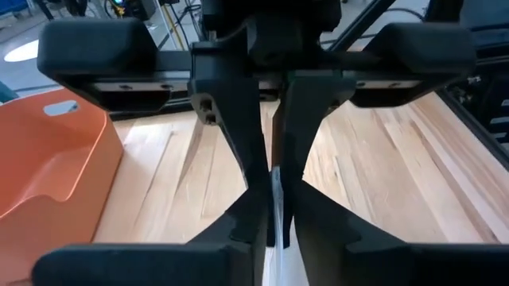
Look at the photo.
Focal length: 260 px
Euclidean distance to the wrapper at [275, 208] from fingertips: 1 centimetre
